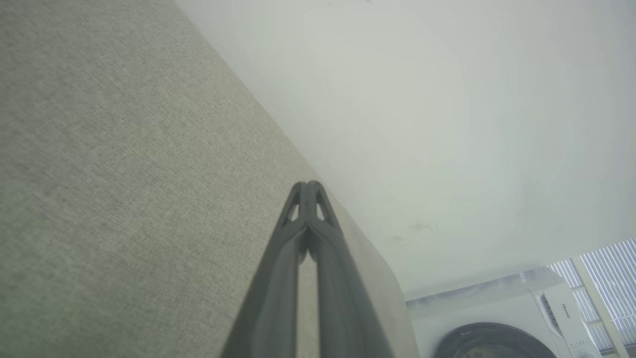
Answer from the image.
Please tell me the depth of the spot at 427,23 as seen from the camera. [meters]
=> 0.507 meters.
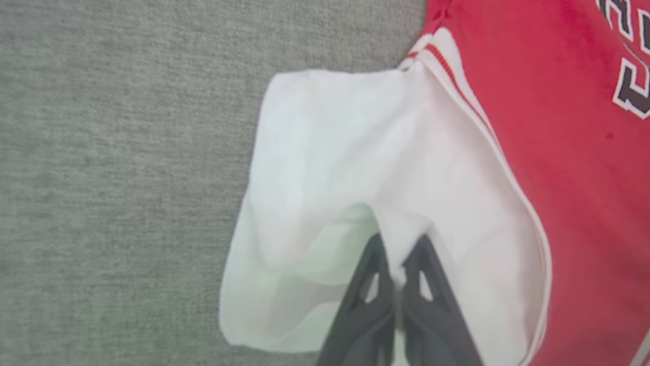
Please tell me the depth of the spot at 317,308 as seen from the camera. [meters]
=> 0.137 meters.
